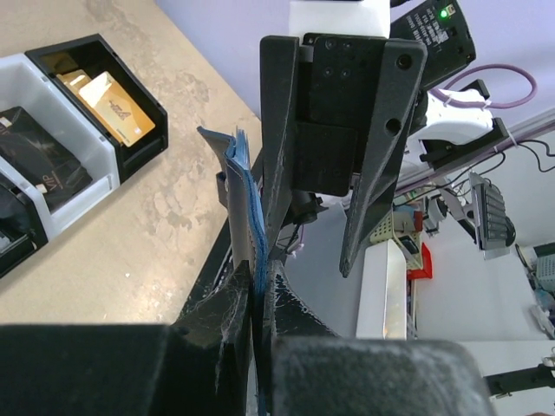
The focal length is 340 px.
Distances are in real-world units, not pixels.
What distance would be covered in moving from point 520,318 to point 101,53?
300.9 centimetres

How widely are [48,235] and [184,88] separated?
0.425 metres

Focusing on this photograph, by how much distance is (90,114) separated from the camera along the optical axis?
1.376ft

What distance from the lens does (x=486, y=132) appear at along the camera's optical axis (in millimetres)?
456

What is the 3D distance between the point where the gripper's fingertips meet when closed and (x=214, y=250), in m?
0.466

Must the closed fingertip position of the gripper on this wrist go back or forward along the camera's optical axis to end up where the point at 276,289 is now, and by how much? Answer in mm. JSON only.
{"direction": "back", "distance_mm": 42}

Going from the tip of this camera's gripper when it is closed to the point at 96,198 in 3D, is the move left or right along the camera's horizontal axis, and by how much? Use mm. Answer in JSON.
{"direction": "left", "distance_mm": 232}

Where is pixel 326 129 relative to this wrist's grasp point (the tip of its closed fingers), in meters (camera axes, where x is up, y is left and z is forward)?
(0.074, -0.035, 0.057)

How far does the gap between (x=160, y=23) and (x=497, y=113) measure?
2.514ft

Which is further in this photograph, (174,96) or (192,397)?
(174,96)

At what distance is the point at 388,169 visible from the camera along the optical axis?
0.206 meters

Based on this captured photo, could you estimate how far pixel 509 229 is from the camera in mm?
985

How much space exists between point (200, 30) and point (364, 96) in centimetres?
72.3

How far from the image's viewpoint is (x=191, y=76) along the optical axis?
72.1cm

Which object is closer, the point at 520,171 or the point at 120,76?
the point at 120,76

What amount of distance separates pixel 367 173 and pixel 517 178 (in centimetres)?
290.8

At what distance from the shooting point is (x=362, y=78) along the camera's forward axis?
7.36 inches

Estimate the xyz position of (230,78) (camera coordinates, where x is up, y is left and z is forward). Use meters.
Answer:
(0.331, 0.129, 0.840)

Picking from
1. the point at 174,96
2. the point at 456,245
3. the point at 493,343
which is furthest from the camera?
the point at 456,245

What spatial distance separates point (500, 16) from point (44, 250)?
851mm

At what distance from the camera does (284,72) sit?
18.5 centimetres

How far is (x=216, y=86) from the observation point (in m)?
0.778

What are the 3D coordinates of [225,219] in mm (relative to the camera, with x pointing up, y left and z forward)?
(-17, 109, 646)

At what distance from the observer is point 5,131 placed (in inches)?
15.61

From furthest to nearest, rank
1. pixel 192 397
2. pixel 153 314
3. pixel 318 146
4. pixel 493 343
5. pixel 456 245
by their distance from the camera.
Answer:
pixel 456 245 > pixel 493 343 > pixel 153 314 > pixel 318 146 > pixel 192 397

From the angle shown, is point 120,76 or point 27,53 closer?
point 27,53

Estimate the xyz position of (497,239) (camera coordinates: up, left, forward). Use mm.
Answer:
(-71, -532, 825)
